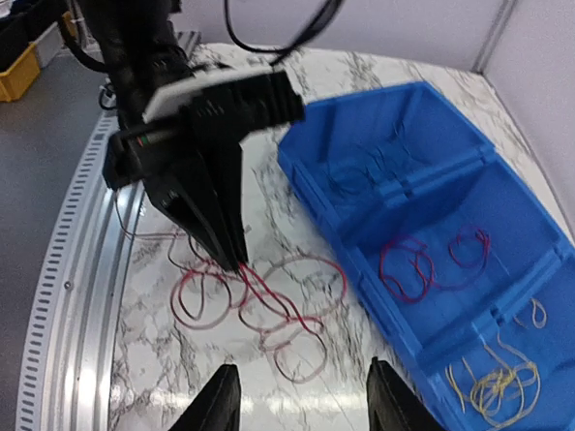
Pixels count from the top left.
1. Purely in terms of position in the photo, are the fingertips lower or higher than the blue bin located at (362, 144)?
lower
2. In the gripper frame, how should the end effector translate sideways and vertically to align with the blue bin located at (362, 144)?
3.6 inches to the right, then 1.4 inches down
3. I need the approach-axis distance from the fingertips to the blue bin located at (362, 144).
16.4 inches
